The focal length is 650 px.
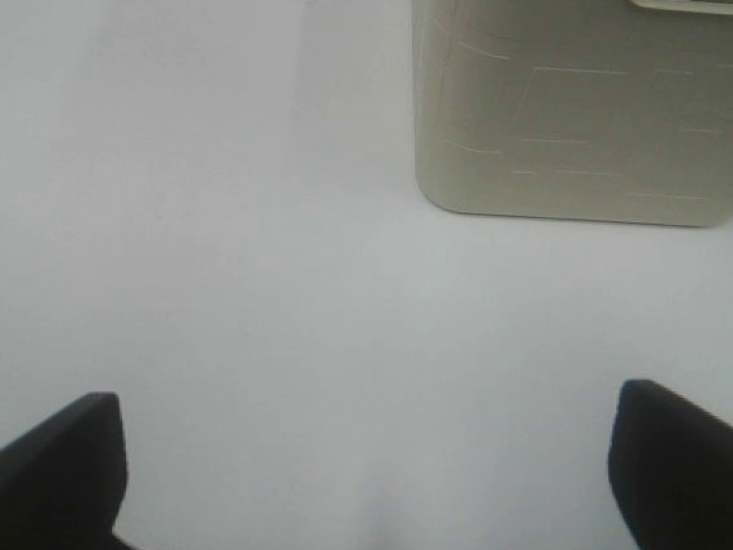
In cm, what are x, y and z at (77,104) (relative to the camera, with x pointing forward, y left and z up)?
(46.4, 20.6, 12.1)

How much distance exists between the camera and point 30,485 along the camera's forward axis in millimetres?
89

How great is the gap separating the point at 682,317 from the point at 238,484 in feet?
0.89

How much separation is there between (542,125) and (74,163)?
0.30 m

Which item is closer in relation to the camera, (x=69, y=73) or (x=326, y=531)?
(x=326, y=531)

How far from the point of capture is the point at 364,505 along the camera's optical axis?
322 mm

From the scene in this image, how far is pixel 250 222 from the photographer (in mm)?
414

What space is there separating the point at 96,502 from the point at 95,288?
0.983 feet

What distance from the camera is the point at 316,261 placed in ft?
1.31

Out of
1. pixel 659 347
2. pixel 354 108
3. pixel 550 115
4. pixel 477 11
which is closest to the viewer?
pixel 477 11

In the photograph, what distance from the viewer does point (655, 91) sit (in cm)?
31.5

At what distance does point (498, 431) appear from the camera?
346 mm

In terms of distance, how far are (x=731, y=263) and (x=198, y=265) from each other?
13.03 inches

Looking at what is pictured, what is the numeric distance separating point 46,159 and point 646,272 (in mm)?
395

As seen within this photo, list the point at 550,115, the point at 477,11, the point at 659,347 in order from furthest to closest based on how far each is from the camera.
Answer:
the point at 659,347
the point at 550,115
the point at 477,11

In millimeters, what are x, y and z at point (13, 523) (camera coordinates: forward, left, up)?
(85, 45, -32)

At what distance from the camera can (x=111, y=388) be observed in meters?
0.35

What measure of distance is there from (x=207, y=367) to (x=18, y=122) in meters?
0.24

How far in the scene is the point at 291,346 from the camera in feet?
1.21

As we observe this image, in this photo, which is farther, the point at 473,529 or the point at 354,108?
the point at 354,108

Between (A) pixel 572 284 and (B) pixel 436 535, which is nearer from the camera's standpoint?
(B) pixel 436 535

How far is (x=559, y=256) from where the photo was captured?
40.9cm

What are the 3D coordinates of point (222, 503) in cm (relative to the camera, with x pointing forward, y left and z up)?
(32.0, 7.0, -11.1)
